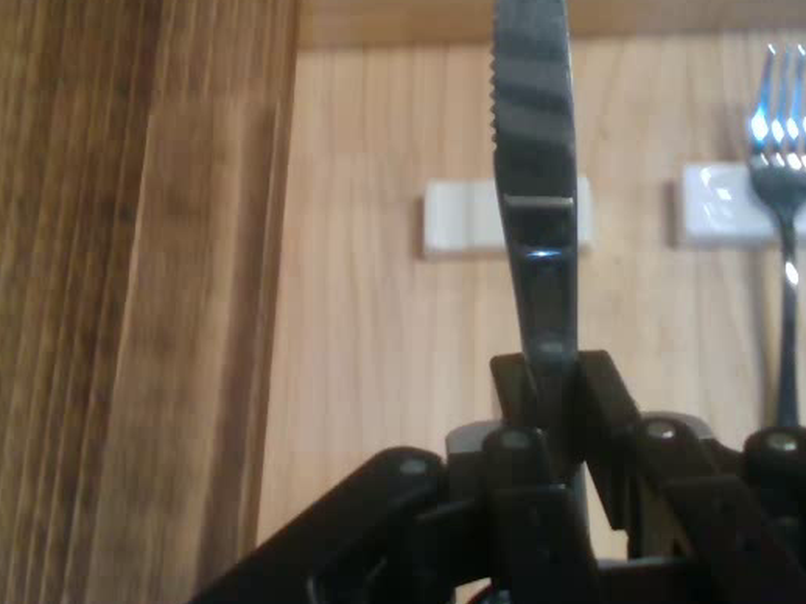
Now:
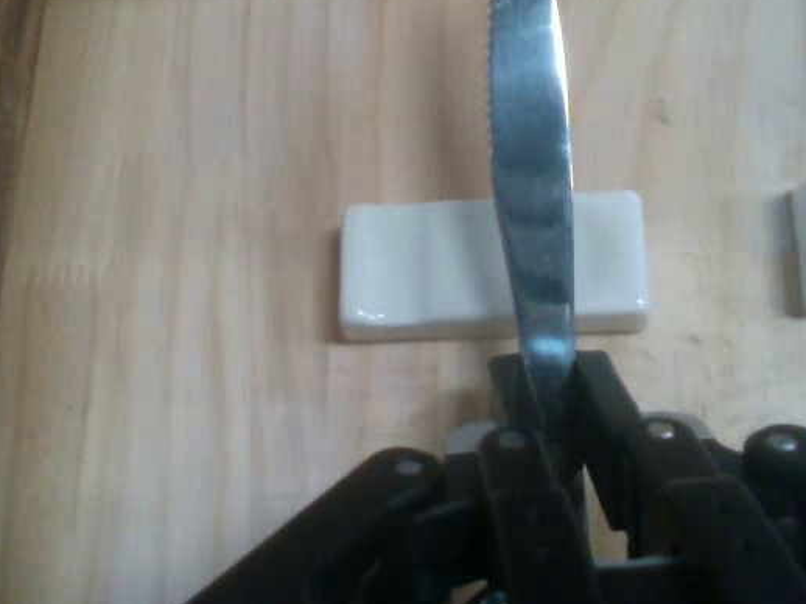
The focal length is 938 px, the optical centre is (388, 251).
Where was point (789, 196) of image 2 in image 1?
[672, 181]
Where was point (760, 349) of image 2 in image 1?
[652, 265]
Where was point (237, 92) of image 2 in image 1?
[359, 116]
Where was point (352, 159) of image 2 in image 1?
[427, 157]
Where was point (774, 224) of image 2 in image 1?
[664, 198]
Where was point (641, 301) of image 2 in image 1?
[587, 237]
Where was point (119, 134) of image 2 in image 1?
[290, 140]
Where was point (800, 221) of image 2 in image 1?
[677, 196]
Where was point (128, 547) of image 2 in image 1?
[306, 366]
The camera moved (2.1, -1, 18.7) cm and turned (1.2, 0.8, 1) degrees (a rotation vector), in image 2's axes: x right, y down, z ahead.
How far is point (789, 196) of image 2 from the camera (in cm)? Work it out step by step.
Match in image 1: (672, 181)
Lens distortion: small
With the camera's turn undone = (672, 181) rotated by (-1.2, -0.8, -1) degrees = (656, 196)
Shift in x = 656 − 789 = -133 px
Pixels from centre = 656 − 388 = 268 px
Depth = (focal length × move right − pixels from centre × move ahead) / shift = (938 × 2.1 − 268 × 18.7) / (-133) = (1969.8 − 5011.6) / (-133) = -3041.8 / (-133) = 22.9 cm
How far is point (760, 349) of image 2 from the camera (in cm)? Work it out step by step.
Match in image 1: (652, 265)
Lens distortion: small
With the camera's turn undone = (652, 265) rotated by (-1.2, -0.8, -1) degrees = (638, 280)
Shift in x = 638 − 760 = -122 px
Pixels from centre = 638 − 388 = 250 px
Depth = (focal length × move right − pixels from centre × move ahead) / shift = (938 × 2.1 − 250 × 18.7) / (-122) = (1969.8 − 4675) / (-122) = -2705.2 / (-122) = 22.2 cm
